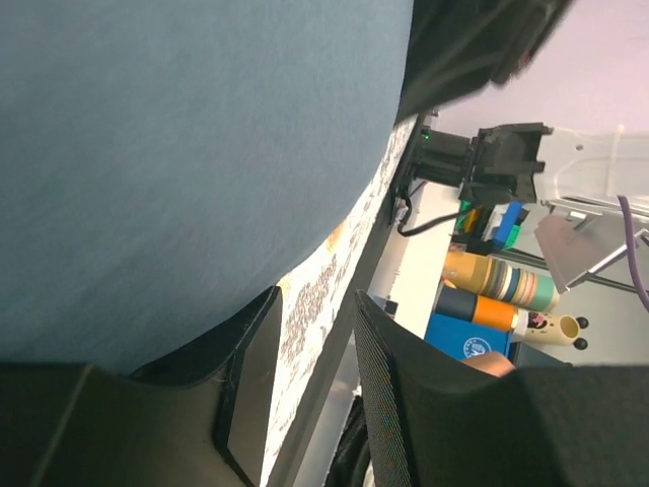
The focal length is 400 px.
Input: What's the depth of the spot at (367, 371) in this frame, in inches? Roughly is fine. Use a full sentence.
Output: From the lens, the spot at (367, 371) is about 3 in away.
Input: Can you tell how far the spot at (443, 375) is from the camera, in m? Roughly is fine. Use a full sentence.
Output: Measured from the camera, the spot at (443, 375) is 0.07 m away.
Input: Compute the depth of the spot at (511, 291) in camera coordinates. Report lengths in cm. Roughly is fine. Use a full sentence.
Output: In camera coordinates, the spot at (511, 291) has a depth of 268 cm.
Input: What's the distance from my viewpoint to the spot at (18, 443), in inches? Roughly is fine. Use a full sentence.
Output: The spot at (18, 443) has a depth from the camera of 1 in.
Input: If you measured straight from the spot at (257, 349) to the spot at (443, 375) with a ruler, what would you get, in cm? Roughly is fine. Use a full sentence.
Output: The actual distance between the spot at (257, 349) and the spot at (443, 375) is close to 4 cm.
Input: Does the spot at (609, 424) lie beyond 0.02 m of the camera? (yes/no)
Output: yes
